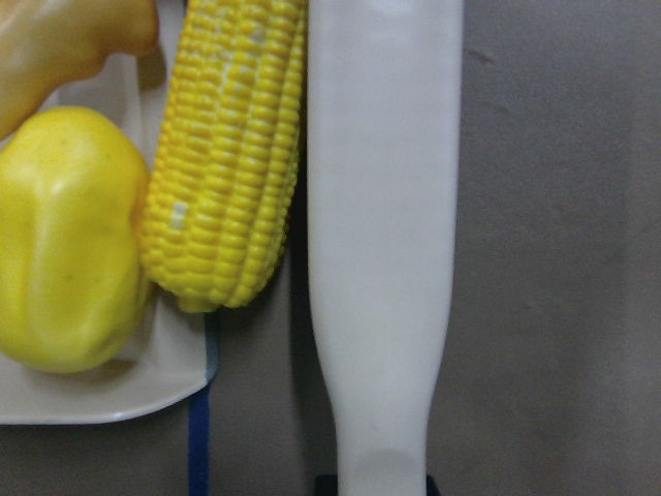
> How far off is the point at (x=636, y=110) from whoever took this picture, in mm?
approx. 164 mm
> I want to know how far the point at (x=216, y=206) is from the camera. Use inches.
approx. 5.7 in
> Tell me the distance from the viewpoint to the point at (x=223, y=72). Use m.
approx. 0.135 m
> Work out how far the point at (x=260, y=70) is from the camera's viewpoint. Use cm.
approx. 13.5 cm
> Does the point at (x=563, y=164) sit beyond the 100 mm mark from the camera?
yes
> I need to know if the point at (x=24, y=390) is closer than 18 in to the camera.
yes
